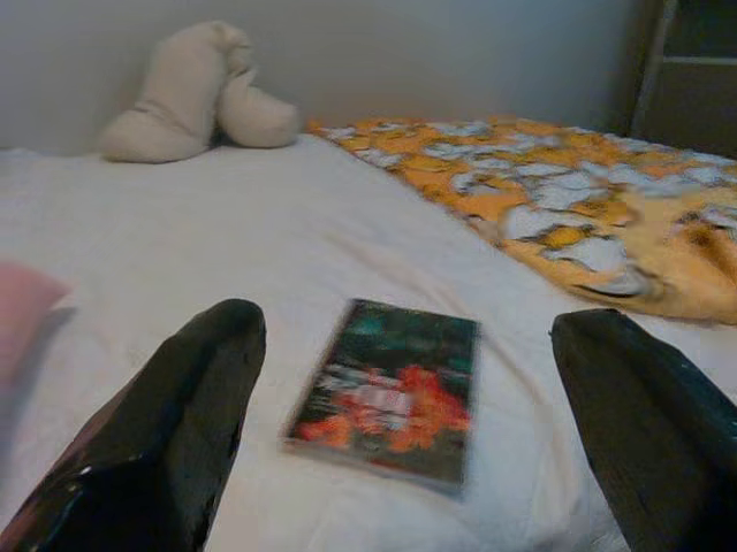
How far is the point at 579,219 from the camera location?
74.5 centimetres

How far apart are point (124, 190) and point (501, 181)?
72.3 cm

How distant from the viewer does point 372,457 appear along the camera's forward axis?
34.7 centimetres

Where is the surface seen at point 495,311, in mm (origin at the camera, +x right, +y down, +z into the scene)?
(137, 37, 535)

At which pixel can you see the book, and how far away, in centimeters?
[393,391], 40.5 centimeters

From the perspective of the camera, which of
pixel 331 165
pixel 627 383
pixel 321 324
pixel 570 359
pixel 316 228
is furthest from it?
pixel 331 165

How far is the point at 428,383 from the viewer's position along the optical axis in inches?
16.48

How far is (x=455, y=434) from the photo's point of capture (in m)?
0.371

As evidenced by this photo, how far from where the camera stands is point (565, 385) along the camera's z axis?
0.100 metres

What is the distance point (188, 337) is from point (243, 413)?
0.022 metres

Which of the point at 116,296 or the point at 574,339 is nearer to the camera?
the point at 574,339

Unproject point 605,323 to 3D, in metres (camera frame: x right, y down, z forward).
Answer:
(0.044, 0.009, 0.089)

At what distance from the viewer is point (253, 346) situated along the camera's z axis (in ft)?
0.321

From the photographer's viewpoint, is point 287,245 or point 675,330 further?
point 287,245

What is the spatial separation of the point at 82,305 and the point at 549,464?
1.680 feet

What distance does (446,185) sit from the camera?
891 mm

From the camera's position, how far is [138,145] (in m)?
1.026

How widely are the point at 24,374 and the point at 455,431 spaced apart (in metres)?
0.389
